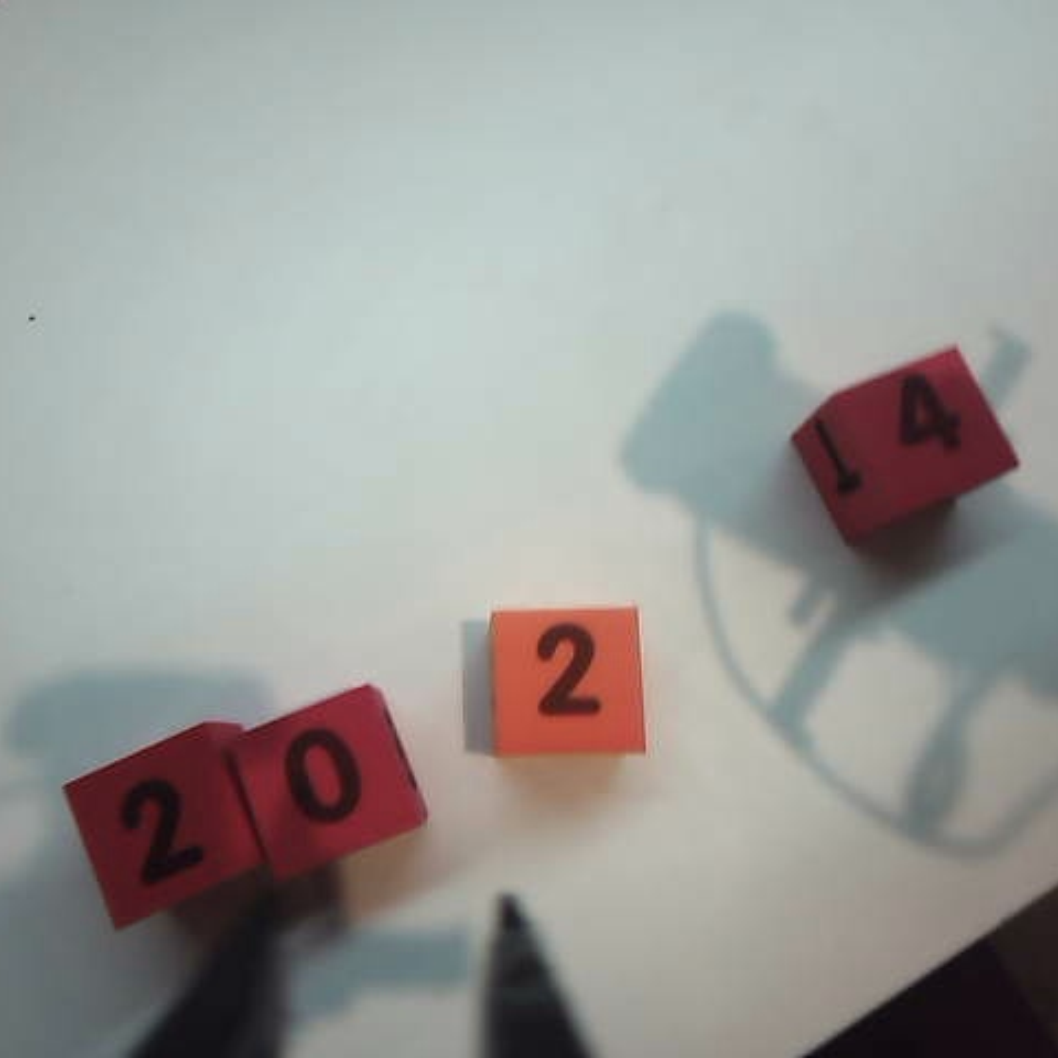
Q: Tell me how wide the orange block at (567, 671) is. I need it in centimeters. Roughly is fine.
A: ~5 centimeters
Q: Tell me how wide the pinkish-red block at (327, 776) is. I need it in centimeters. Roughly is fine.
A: ~5 centimeters
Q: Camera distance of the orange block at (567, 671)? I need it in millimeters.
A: ~340 millimeters
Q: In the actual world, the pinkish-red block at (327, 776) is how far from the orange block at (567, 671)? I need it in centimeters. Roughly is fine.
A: ~9 centimeters
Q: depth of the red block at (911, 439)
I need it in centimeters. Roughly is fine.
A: ~36 centimeters
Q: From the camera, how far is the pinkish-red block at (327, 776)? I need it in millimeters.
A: ~331 millimeters
